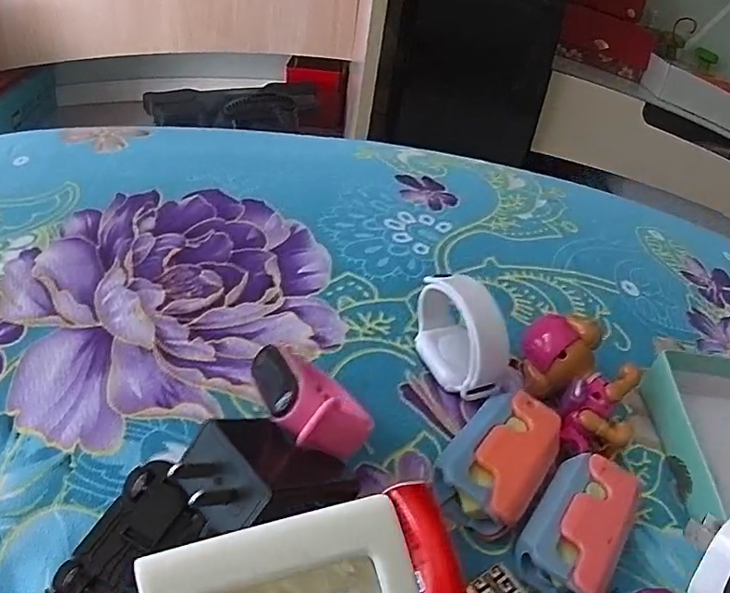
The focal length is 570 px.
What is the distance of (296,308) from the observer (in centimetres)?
30.3

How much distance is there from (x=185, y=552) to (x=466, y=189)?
37.4 cm

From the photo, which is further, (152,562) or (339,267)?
(339,267)

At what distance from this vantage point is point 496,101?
50.77 inches

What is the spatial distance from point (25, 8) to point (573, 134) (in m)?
1.431

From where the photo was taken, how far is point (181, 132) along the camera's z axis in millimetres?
456

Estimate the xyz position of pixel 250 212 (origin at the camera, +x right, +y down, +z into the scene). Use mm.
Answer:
(-72, -56, 366)

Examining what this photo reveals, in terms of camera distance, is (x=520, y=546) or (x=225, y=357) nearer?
(x=520, y=546)

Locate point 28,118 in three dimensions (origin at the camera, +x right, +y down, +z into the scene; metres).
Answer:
(-0.923, -0.584, 1.395)

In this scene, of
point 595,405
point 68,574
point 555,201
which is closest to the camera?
point 68,574

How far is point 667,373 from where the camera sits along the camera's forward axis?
273 millimetres

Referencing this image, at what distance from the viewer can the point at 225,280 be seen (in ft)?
1.029

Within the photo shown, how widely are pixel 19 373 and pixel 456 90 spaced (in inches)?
48.24

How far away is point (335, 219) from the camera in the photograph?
14.55 inches

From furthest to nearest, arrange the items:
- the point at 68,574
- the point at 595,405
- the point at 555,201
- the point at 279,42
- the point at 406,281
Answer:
1. the point at 279,42
2. the point at 555,201
3. the point at 406,281
4. the point at 595,405
5. the point at 68,574

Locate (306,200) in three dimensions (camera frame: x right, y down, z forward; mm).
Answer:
(-38, -66, 382)

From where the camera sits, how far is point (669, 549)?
22.5 centimetres

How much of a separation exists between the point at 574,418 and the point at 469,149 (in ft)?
3.936

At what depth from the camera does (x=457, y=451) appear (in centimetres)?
22.8

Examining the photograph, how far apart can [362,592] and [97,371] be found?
0.198m

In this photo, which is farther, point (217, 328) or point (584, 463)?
point (217, 328)

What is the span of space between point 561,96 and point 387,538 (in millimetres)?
1395

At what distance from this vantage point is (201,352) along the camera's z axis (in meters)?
0.268
